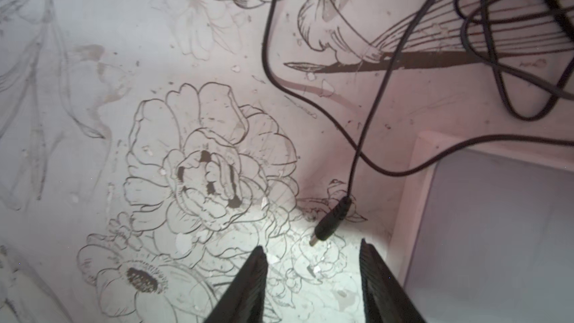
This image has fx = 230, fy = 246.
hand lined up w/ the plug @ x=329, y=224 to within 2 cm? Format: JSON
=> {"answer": true}
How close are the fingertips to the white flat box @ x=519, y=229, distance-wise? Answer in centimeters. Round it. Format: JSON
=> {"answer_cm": 8}
